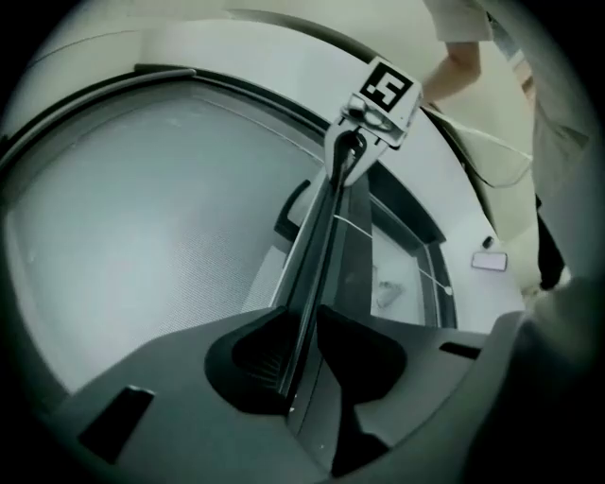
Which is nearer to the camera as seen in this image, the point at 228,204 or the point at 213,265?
the point at 213,265

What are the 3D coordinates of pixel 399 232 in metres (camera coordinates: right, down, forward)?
(0.476, -0.041, 0.625)

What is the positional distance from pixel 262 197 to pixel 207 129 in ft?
0.94

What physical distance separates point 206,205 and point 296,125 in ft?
1.34

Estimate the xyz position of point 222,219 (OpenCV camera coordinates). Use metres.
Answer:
(-0.127, -0.033, 0.207)

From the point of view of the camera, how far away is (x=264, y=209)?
0.26m

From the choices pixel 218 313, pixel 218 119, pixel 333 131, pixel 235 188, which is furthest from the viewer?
pixel 218 119

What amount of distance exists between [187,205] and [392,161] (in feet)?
2.10

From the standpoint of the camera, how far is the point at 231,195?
23.5cm

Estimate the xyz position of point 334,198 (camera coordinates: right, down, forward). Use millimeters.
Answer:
(47, -62, 205)

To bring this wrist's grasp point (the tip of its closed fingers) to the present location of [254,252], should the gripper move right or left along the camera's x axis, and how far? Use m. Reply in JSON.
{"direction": "left", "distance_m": 0.081}

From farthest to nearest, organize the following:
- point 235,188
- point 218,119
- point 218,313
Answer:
point 218,119, point 235,188, point 218,313

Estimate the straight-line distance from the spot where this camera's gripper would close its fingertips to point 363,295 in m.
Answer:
0.09

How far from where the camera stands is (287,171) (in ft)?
1.13

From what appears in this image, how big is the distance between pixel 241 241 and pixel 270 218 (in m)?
0.07

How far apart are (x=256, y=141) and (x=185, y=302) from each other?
1.390ft

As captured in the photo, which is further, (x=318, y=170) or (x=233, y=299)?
(x=318, y=170)

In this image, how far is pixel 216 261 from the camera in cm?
17.7

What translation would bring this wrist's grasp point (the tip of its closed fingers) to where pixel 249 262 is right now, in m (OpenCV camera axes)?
(-0.086, -0.021, 0.089)

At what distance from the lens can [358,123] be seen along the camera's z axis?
6.65 inches

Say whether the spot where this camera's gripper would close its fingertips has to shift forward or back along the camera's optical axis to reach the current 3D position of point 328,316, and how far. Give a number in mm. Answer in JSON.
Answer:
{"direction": "back", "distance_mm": 27}

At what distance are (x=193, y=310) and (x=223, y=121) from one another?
515 millimetres

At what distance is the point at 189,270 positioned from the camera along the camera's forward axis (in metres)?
0.15

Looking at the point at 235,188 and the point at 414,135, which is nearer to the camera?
the point at 235,188

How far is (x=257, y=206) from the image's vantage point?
9.89 inches

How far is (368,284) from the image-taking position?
0.580ft

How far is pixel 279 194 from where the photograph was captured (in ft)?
0.96
